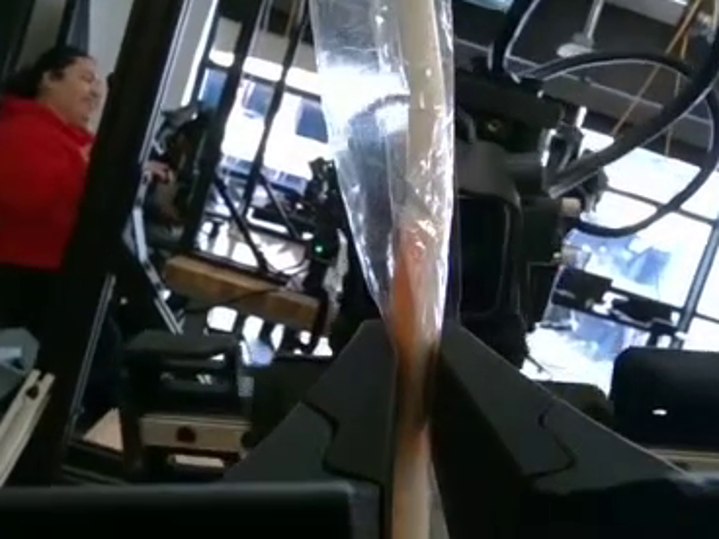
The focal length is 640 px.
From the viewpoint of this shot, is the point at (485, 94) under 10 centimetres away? no
